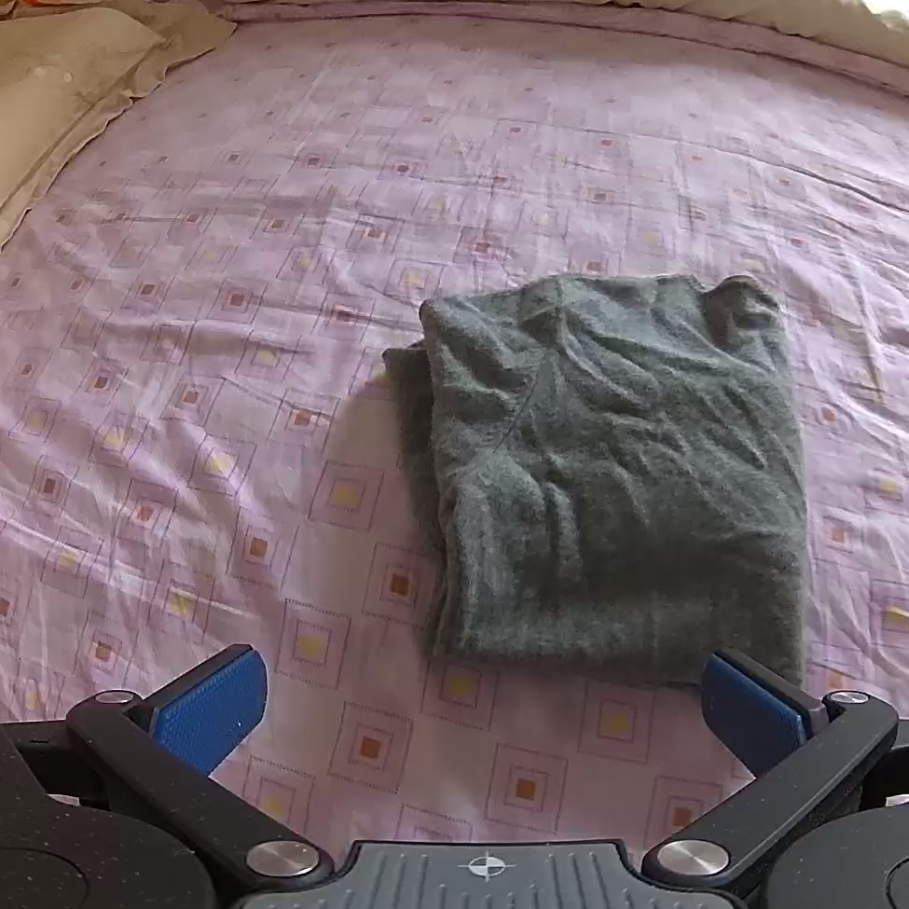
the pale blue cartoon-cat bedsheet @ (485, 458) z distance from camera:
Not in view.
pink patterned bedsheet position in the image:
(213, 319)
